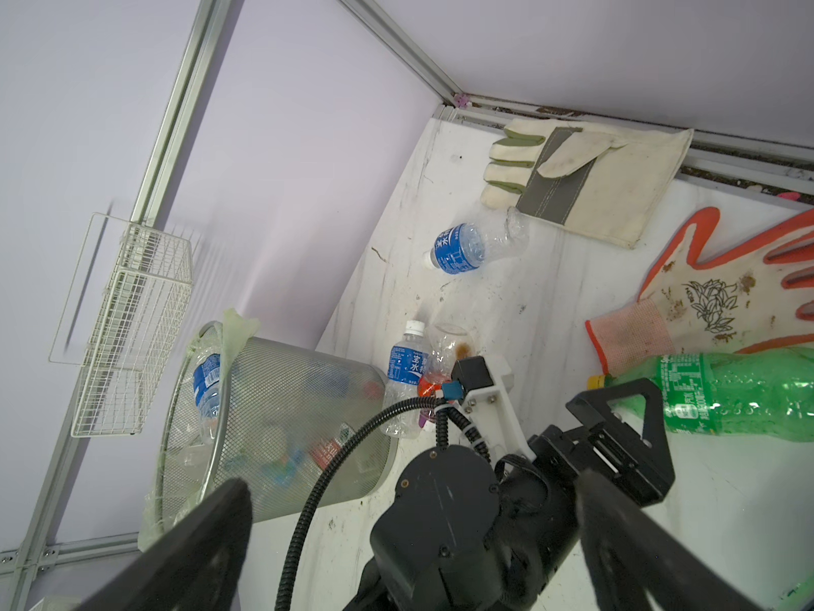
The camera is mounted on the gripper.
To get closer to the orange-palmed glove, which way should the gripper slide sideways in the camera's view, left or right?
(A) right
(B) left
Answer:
A
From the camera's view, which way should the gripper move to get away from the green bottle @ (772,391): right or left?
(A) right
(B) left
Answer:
B
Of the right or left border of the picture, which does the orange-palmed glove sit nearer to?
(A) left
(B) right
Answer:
B
